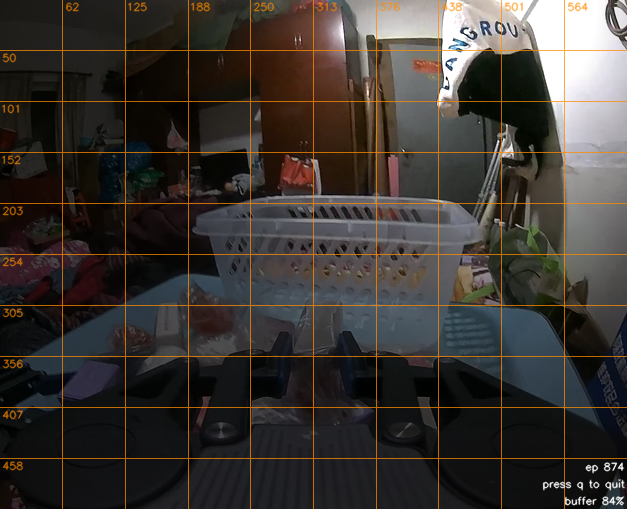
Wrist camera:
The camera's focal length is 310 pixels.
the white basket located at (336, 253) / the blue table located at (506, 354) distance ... 0.20 m
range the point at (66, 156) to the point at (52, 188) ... 0.68 m
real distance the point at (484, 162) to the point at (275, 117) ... 1.78 m
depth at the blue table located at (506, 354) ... 0.26 m
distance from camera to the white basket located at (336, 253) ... 0.27 m
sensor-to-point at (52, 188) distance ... 2.21 m
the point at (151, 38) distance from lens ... 2.55 m
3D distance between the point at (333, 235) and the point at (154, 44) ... 3.74 m
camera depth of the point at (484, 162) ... 2.25 m
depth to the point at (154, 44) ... 2.56 m
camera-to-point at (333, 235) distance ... 0.25 m
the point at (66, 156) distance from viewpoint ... 2.61 m
